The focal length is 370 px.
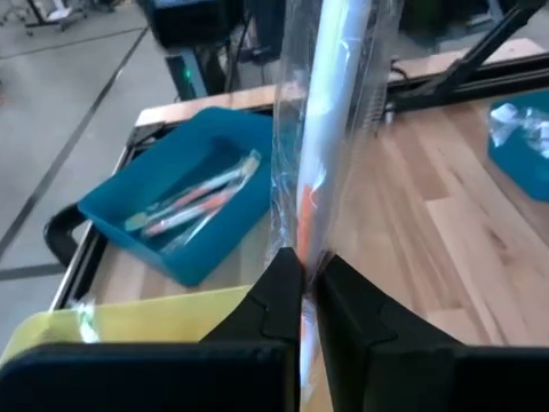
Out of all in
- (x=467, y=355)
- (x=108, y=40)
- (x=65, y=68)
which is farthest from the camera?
(x=108, y=40)

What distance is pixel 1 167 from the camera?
2.583m

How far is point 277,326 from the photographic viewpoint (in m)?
0.063

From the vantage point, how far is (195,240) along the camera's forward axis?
0.382 metres

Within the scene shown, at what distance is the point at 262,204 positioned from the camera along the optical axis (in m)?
0.467

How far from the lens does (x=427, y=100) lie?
1.920ft

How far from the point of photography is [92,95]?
3233mm

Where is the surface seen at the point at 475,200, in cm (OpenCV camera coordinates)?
(23.6, -0.6, 43.5)

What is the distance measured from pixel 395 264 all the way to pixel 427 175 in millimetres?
154

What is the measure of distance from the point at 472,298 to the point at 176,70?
6.910 feet

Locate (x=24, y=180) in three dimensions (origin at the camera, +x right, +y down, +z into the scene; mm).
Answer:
(-1631, -168, 2392)

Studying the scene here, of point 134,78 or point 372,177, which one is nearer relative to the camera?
point 372,177

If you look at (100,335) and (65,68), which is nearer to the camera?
(100,335)

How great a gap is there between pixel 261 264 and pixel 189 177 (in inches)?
8.37

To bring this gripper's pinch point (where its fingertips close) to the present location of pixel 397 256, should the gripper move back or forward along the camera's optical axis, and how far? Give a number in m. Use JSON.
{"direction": "forward", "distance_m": 0.287}

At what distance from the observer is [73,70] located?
12.514 ft

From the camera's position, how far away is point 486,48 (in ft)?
1.745

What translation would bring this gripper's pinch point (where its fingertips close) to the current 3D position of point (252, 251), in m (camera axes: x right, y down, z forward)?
(-0.036, 0.034, 0.332)

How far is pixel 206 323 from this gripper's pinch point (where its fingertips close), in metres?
0.269

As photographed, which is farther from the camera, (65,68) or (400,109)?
(65,68)

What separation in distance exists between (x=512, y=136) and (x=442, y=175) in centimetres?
9.3

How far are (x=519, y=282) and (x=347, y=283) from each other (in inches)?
13.73

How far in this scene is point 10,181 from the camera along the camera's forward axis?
7.957 ft

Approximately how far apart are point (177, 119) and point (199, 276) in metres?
0.389

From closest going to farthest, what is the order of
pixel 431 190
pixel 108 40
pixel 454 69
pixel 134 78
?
pixel 431 190 → pixel 454 69 → pixel 134 78 → pixel 108 40

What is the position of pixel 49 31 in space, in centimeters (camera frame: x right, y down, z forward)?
(-309.4, -240.2, 505.5)

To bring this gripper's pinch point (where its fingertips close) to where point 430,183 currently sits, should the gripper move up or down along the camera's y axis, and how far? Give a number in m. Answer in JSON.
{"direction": "up", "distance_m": 0.048}
